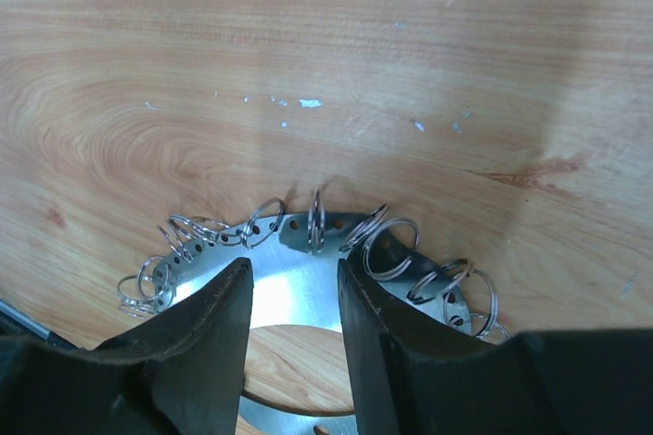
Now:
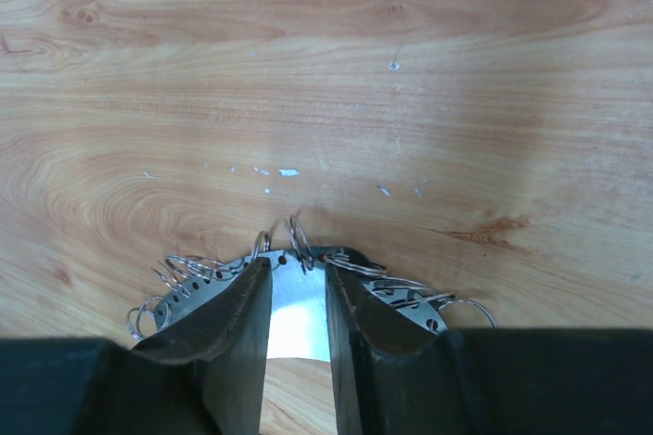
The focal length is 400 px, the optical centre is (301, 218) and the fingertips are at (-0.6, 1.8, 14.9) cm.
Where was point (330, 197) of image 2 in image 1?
[356, 132]
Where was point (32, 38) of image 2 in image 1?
out of view
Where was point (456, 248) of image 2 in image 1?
[495, 192]
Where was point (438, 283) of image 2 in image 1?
[469, 230]
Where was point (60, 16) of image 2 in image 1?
out of view
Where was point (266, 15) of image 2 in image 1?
out of view
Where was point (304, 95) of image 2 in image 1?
[335, 11]
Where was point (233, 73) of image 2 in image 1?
out of view
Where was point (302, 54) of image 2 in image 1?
out of view
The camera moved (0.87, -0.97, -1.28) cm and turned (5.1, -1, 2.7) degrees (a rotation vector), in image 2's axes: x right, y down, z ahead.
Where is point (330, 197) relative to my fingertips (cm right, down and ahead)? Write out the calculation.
In image 1: (356, 132)
Lens distortion: small
Corrected for the turn = (356, 132) rotated by (-5.1, 1, -2.7) degrees = (359, 166)
Parallax in y = 166 − 197 = -31 px
Pixels from centre = 166 − 218 = -52 px
Depth = (focal length × move down − pixels from centre × move ahead) ÷ parallax = (400 × (-0.97) − (-52) × (-1.28)) ÷ (-31) = (-388 − 66.56) ÷ (-31) = -454.56 ÷ (-31) = 14.7 cm
Right of the camera = (x − centre x) × depth ÷ focal length = (330 − 301) × 14.7 ÷ 400 = 1.1 cm
Down from the camera = (y − centre y) × depth ÷ focal length = (197 − 218) × 14.7 ÷ 400 = -0.8 cm
Offset = (right, down, depth) − fingertips = (1.1, -0.8, 14.7) − (-0.6, 1.8, 14.9) = (1.7, -2.6, -0.2) cm
Is that point where the fingertips would close? no
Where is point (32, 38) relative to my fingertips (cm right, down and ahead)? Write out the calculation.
In image 1: out of view, so can't triangulate
Depth by eye ≈ 20.3 cm
Right of the camera ≈ -13.9 cm
Down from the camera ≈ -9.3 cm
Offset = (right, down, depth) − fingertips = (-13.9, -9.3, 20.3) − (-0.6, 1.8, 14.9) = (-13.3, -11.1, 5.4) cm
Is that point where the fingertips would close? no
